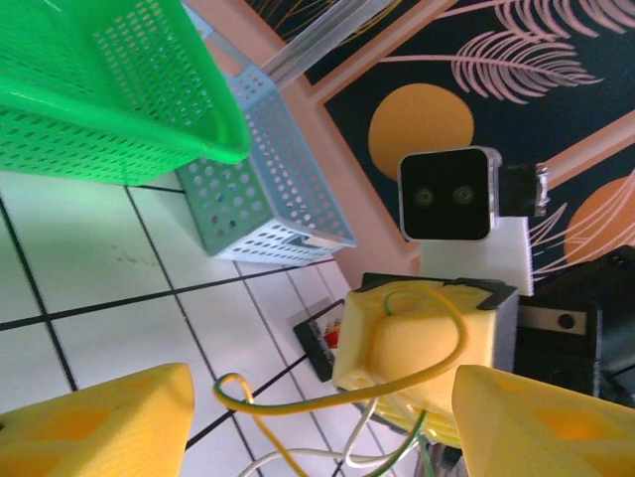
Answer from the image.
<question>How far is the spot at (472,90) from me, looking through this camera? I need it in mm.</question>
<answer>656 millimetres</answer>
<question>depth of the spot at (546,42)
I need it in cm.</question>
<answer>61.4 centimetres</answer>
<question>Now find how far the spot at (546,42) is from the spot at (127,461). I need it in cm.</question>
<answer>76.3 centimetres</answer>
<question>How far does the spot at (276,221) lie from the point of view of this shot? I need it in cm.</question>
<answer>33.3 centimetres</answer>
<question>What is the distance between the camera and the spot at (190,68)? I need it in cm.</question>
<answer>34.7 centimetres</answer>
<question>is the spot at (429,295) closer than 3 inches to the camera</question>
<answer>Nope</answer>
